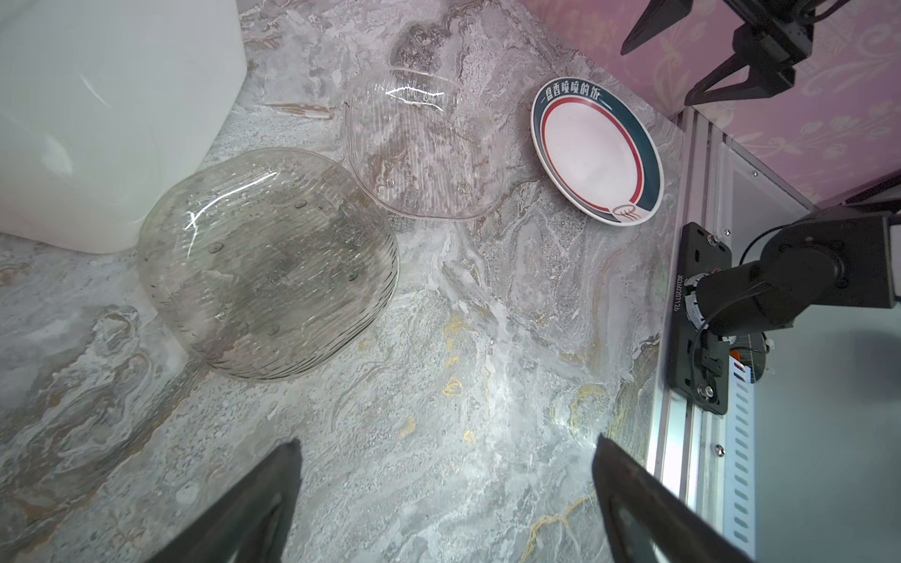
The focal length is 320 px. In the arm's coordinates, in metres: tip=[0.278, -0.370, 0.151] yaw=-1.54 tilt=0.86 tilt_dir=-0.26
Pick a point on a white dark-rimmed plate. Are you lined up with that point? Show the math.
White dark-rimmed plate: pixel (596, 149)
Where the gripper would land if lowered vertically: (379, 426)
Error right in the image ~ 0.240 m
Error up in the image ~ 0.280 m
Image right, in the arm's axes = (cos(yaw), sin(yaw)) = (cos(-1.54), sin(-1.54)) = (0.031, -1.000)
Image up, in the arm's axes = (-sin(yaw), cos(yaw)) = (1.000, 0.031)
Move = error right * image right + error up * image up = 0.240 * (0.031, -1.000) + 0.280 * (1.000, 0.031) = (0.287, -0.231) m
Target = tip + move = (0.278, -0.370) + (0.287, -0.231) = (0.565, -0.601) m
Length of the move = sqrt(0.287**2 + (-0.231)**2) = 0.368 m
Lined up (within 0.02 m)? 0.368 >= 0.02, so no
